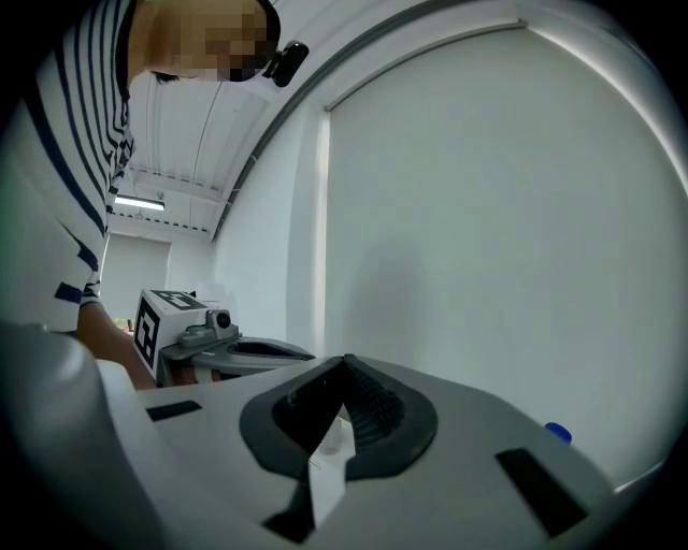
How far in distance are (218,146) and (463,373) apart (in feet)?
8.47

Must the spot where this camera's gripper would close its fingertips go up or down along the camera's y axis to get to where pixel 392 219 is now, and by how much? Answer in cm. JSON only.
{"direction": "up", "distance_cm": 23.0}

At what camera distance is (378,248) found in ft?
1.72

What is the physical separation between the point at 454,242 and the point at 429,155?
31.4 centimetres

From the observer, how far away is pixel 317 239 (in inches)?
27.83

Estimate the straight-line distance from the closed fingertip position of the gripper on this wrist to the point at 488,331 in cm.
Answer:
40.2

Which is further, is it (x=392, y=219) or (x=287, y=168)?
(x=287, y=168)

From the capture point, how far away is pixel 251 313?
2.698 feet

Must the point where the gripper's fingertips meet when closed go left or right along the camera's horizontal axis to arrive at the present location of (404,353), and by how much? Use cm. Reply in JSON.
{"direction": "right", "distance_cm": 17.8}

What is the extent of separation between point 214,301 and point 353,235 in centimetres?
129.8

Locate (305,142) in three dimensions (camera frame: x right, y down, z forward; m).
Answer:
(-0.214, -0.716, 0.725)

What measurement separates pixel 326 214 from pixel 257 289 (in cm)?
51.2

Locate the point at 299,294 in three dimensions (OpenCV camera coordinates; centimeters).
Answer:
(-17.5, 8.0, 60.1)

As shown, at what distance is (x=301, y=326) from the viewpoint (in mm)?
588

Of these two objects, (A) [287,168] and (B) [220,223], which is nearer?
(A) [287,168]

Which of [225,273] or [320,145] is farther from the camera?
[225,273]

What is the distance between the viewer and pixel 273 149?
3.526 ft

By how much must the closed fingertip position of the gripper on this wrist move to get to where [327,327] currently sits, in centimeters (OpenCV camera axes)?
(-6.5, 16.0, 52.1)

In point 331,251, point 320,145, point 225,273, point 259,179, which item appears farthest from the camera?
point 225,273

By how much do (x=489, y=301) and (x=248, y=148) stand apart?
6.952 ft

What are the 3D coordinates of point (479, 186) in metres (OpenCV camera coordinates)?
(0.364, -0.237, 0.331)

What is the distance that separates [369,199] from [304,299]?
17.97 inches

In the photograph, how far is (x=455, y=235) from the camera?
374mm

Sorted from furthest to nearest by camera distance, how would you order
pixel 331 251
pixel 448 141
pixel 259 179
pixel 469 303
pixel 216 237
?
pixel 216 237 > pixel 259 179 > pixel 331 251 > pixel 448 141 > pixel 469 303

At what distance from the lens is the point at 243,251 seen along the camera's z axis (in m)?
1.09

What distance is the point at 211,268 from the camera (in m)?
3.23

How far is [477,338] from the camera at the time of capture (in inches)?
12.18
